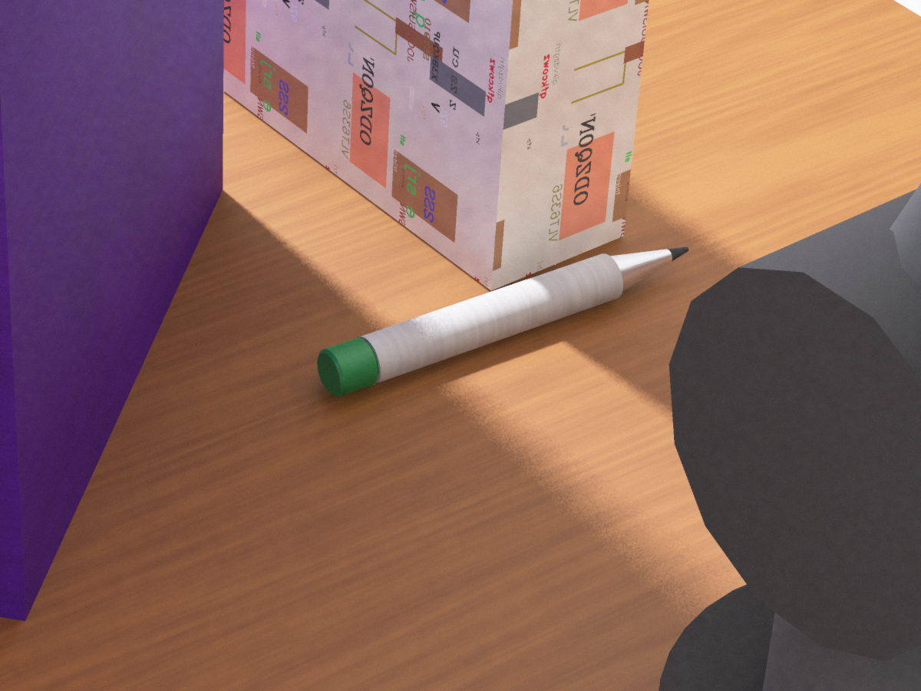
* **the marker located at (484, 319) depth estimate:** 88.8 centimetres
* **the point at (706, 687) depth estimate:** 72.1 centimetres
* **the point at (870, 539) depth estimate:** 62.3 centimetres
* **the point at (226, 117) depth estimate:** 100.4 centimetres
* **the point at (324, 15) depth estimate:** 94.7 centimetres
